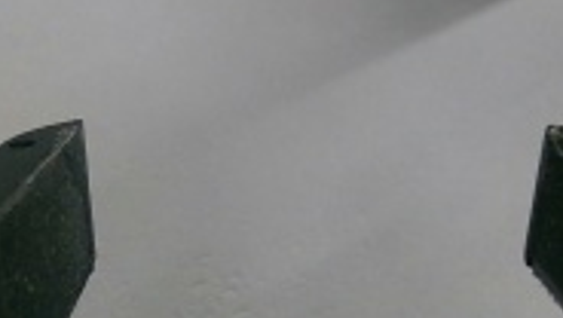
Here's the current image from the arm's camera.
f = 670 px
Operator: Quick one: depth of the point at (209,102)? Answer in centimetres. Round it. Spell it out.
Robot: twenty centimetres
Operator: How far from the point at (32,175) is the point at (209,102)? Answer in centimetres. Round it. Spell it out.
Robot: eleven centimetres
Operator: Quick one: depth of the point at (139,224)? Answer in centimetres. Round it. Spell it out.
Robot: seventeen centimetres
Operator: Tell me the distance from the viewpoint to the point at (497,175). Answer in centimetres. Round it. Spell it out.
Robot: eighteen centimetres
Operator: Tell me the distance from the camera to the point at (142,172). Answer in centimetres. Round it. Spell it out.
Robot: eighteen centimetres
